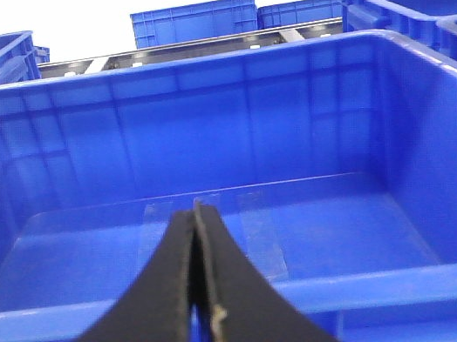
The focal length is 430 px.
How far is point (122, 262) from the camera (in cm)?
40.3
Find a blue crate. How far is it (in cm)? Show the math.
Position in the image: (228, 16)
Edge pixels: (134, 31), (256, 12)
Size in the image = √((256 - 134)² + (31 - 12)²) = 123 px
Real size ≈ 38.5 cm
Distance = focal length × real size / size in the image = 430 × 38.5 / 123 = 134.6 cm
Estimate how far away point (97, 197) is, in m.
0.483
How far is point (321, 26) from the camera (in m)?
1.010
